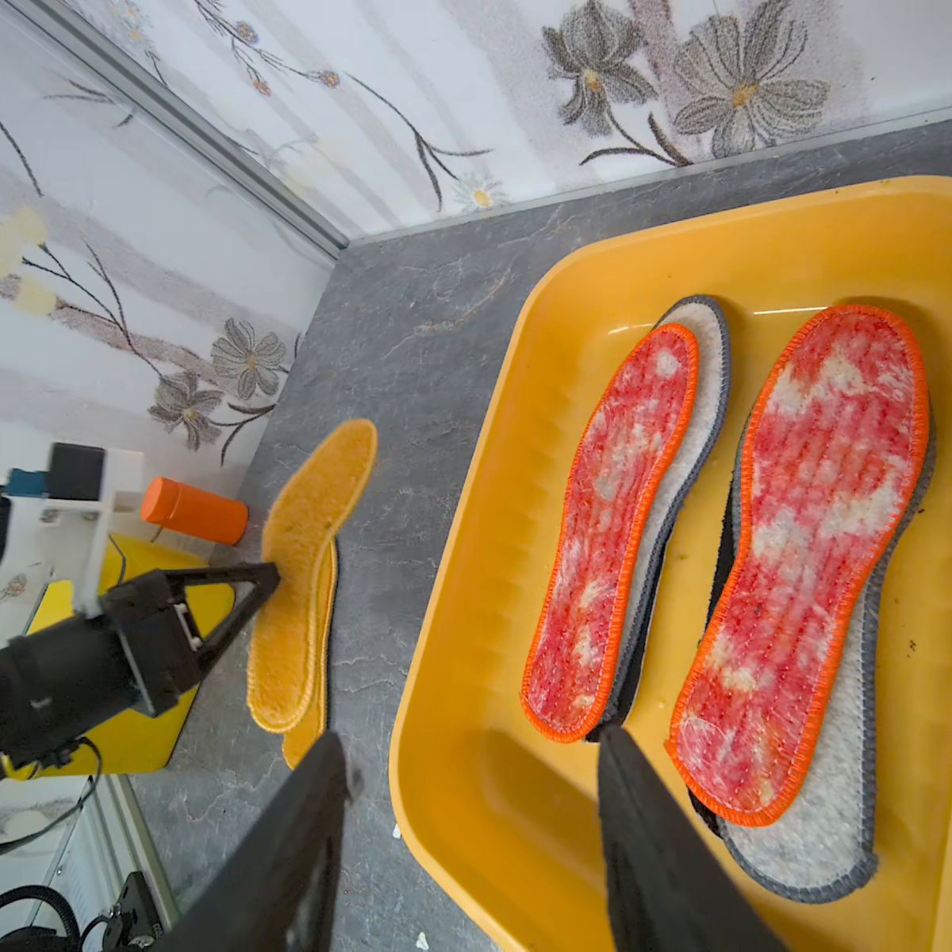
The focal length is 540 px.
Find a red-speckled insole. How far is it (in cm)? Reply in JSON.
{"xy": [834, 444], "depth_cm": 26.4}
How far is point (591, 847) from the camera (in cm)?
28.9
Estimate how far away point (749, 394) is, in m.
0.315
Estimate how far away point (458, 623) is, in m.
0.342
